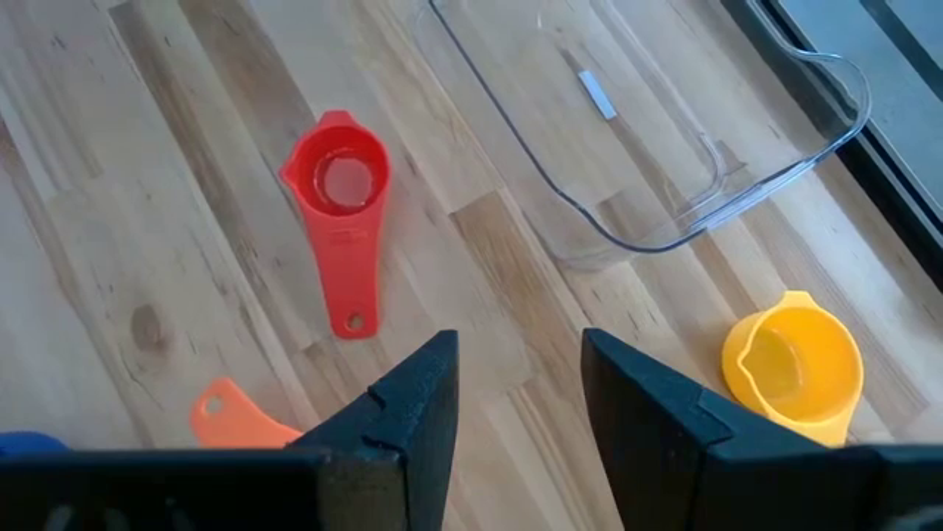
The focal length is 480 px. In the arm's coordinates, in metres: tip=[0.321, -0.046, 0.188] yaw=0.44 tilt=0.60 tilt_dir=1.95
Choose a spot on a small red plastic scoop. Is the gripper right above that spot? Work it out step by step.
Small red plastic scoop: pixel (335, 171)
Going straight down, the gripper lands at: (484, 370)
Gap right in the image ~ -0.098 m
Gap up in the image ~ 0.127 m
Image right, in the arm's axes = (cos(yaw), sin(yaw)) = (cos(0.44), sin(0.44)) = (0.905, 0.426)
Image up, in the arm's axes = (-sin(yaw), cos(yaw)) = (-0.426, 0.905)
Move = gap right * image right + gap up * image up = -0.098 * (0.905, 0.426) + 0.127 * (-0.426, 0.905) = (-0.143, 0.073) m
Goal = tip + move = (0.321, -0.046) + (-0.143, 0.073) = (0.178, 0.027) m
Distance to move = sqrt((-0.143)**2 + 0.073**2) = 0.161 m
Lined up (within 0.02 m)? 0.161 >= 0.02, so no
